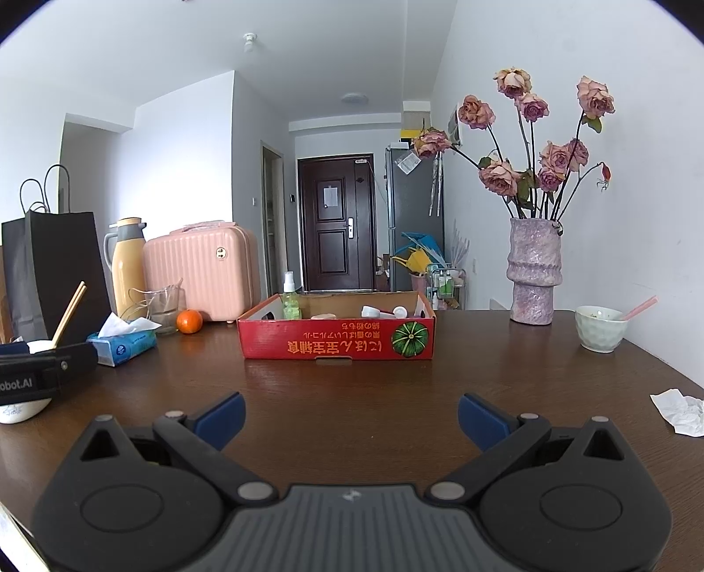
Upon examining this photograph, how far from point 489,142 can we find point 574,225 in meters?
0.977

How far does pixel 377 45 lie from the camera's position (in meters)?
2.188

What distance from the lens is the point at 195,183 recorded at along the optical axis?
2.776 m

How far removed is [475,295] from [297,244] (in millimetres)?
3541

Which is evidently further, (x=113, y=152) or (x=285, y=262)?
(x=285, y=262)

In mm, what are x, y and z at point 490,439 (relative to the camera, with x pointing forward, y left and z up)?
(102, -48, -42)

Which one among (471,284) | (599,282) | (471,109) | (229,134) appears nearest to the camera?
(471,109)

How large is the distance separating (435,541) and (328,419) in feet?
1.111

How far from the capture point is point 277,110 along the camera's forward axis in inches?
147.31

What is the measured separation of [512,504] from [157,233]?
3700 mm

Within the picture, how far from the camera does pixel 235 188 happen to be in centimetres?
287.2

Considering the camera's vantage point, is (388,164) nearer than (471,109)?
No

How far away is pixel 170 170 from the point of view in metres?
2.757

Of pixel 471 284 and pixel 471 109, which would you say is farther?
pixel 471 284

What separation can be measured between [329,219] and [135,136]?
3136 mm

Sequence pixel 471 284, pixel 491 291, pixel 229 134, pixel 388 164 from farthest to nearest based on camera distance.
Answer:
pixel 388 164 → pixel 229 134 → pixel 471 284 → pixel 491 291

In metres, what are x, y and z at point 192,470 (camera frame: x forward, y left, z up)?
(0.062, 0.036, -0.034)

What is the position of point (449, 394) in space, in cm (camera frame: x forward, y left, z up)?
(40.9, -12.7, -9.9)

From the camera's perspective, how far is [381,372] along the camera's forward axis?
0.492 m

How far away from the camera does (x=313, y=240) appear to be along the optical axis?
503.8cm

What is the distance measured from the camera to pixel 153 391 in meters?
0.428

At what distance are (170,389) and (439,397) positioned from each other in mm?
392

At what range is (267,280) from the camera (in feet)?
12.874
